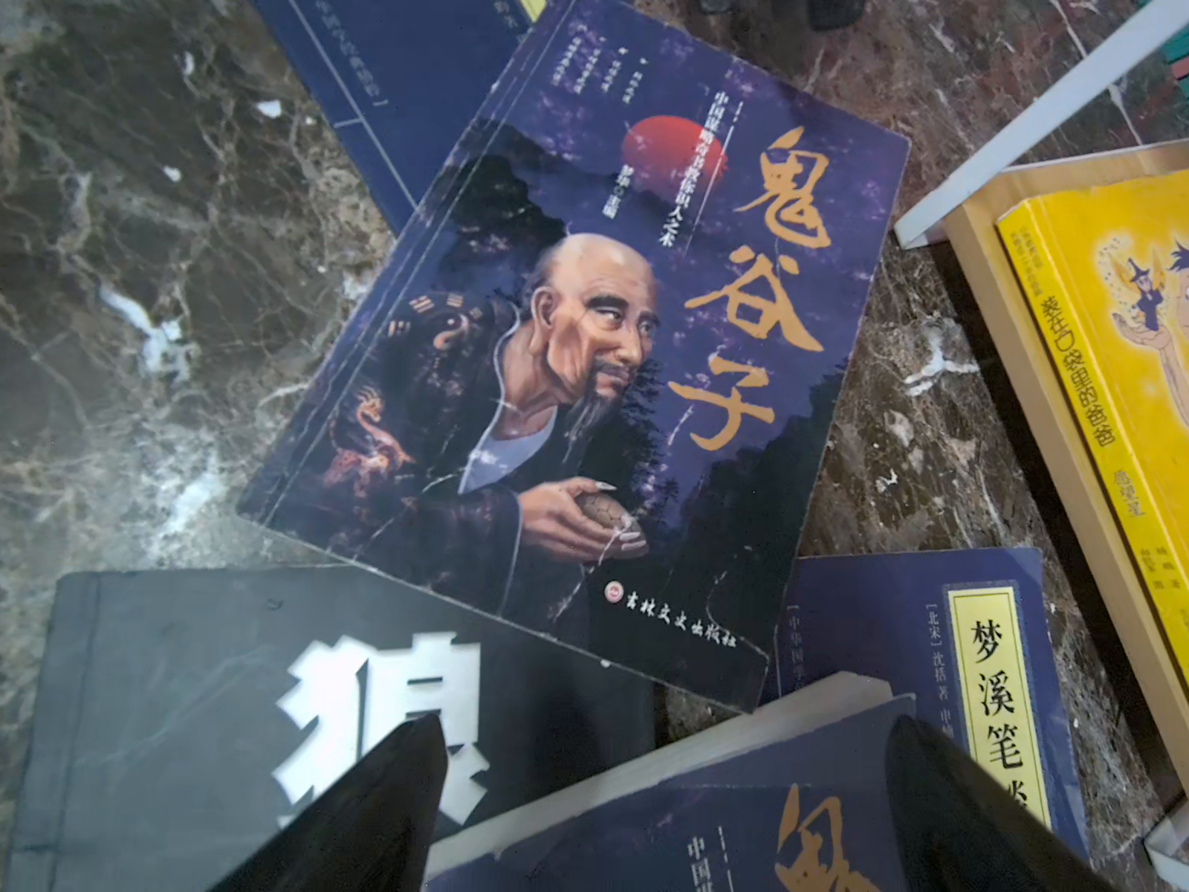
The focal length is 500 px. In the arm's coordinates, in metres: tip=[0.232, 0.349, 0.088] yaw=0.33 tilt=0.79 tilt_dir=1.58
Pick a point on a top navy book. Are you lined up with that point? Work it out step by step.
Top navy book: at (551, 441)
Going straight down, the gripper lands at: (597, 700)
Error right in the picture ≈ -0.018 m
Error up in the picture ≈ 0.068 m
Picture right, in the arm's axes = (cos(yaw), sin(yaw)) = (cos(0.33), sin(0.33)) = (0.946, 0.324)
Picture up, in the arm's axes = (-sin(yaw), cos(yaw)) = (-0.324, 0.946)
Move = error right × picture right + error up × picture up = -0.018 × (0.946, 0.324) + 0.068 × (-0.324, 0.946) = (-0.039, 0.058) m
Goal = tip + move = (0.232, 0.349) + (-0.039, 0.058) = (0.193, 0.407) m
Distance to move = √((-0.039)² + 0.058²) = 0.070 m
Lined up (within 0.02 m)? 0.070 ≥ 0.02, so no
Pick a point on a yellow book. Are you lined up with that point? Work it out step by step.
Yellow book: at (1185, 348)
Going straight down, the gripper lands at: (597, 700)
Error right in the picture ≈ 0.240 m
Error up in the picture ≈ 0.124 m
Picture right, in the arm's axes = (cos(yaw), sin(yaw)) = (cos(0.33), sin(0.33)) = (0.946, 0.324)
Picture up, in the arm's axes = (-sin(yaw), cos(yaw)) = (-0.324, 0.946)
Move = error right × picture right + error up × picture up = 0.240 × (0.946, 0.324) + 0.124 × (-0.324, 0.946) = (0.187, 0.195) m
Goal = tip + move = (0.232, 0.349) + (0.187, 0.195) = (0.419, 0.544) m
Distance to move = √(0.187² + 0.195²) = 0.270 m
Lined up (within 0.02 m)? 0.270 ≥ 0.02, so no
